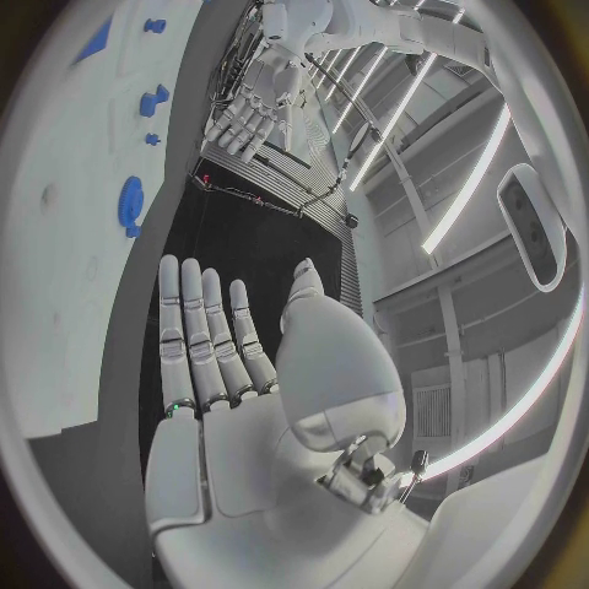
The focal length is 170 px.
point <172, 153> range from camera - 29.7cm.
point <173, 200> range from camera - 47.7cm.
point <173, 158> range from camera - 32.0cm.
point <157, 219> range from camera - 35.0cm.
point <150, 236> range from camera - 32.2cm.
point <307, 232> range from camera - 125.0cm.
